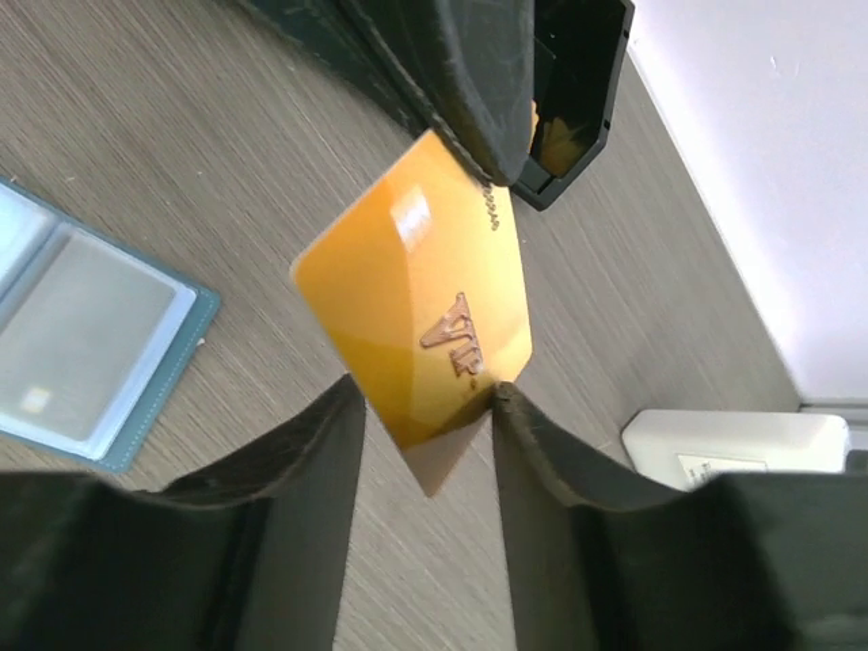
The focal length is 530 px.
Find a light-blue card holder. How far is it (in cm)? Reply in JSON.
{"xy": [103, 326], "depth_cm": 25.7}
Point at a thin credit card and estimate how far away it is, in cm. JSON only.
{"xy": [411, 284], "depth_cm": 10.8}
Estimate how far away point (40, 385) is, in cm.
24.0
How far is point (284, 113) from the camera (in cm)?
33.0
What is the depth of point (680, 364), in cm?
54.0
